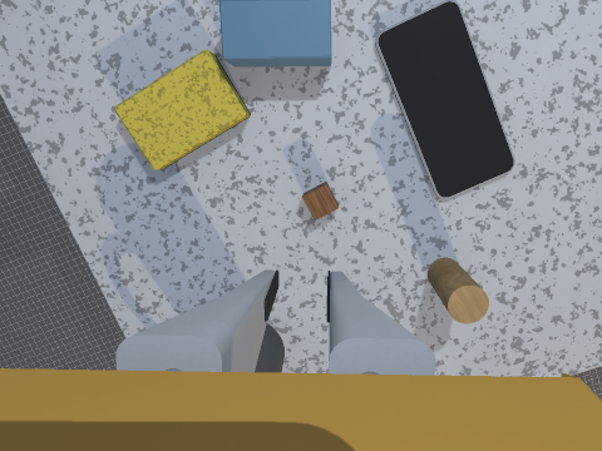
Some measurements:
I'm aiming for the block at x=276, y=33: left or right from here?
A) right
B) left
B
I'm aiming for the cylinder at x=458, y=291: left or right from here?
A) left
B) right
B
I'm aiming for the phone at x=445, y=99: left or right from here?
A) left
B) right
B
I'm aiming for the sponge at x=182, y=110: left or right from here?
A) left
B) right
A
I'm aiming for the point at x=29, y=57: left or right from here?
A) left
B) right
A
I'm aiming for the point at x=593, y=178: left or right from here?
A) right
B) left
A
